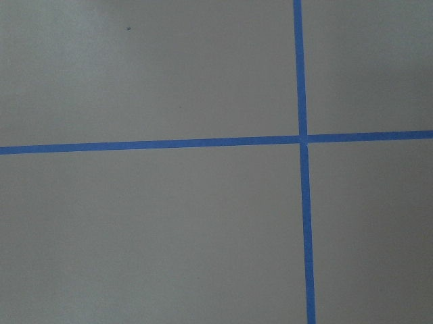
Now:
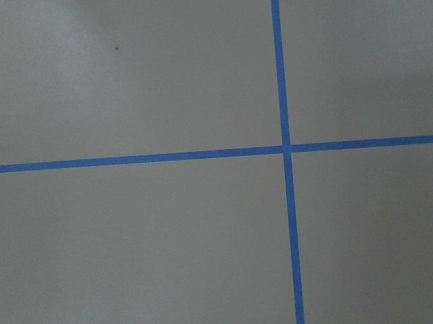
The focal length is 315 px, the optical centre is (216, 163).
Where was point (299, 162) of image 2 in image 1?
[315, 153]
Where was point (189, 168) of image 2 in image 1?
[201, 156]
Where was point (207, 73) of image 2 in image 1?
[223, 58]
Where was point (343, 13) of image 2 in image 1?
out of view
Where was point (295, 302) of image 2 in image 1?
[306, 296]
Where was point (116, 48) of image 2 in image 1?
[128, 28]
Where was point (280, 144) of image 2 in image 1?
[297, 133]
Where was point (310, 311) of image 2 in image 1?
[322, 306]
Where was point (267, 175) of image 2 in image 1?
[282, 165]
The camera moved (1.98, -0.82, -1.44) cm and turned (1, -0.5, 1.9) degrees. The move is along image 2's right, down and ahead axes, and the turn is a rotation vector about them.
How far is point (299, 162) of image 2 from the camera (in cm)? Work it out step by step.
Same point in image 1: (315, 153)
Lens distortion: small
With the camera's turn undone = (315, 153) rotated by (-1, 0.5, -1.9) degrees = (318, 155)
Parallax in x = 318 - 299 = 19 px
Pixels from centre = 318 - 216 = 102 px
Depth = (focal length * move right - pixels from centre * move ahead) / parallax = (315 * 1.98 - 102 * (-1.44)) / 19 = (623.7 - (-146.88)) / 19 = 770.58 / 19 = 40.6 cm
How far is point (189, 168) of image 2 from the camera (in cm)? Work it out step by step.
Same point in image 1: (201, 156)
Lens distortion: small
With the camera's turn undone = (201, 156) rotated by (-1, 0.5, -1.9) degrees = (204, 162)
Parallax in x = 204 - 189 = 15 px
Pixels from centre = 204 - 216 = -12 px
Depth = (focal length * move right - pixels from centre * move ahead) / parallax = (315 * 1.98 - (-12) * (-1.44)) / 15 = (623.7 - 17.28) / 15 = 606.42 / 15 = 40.4 cm
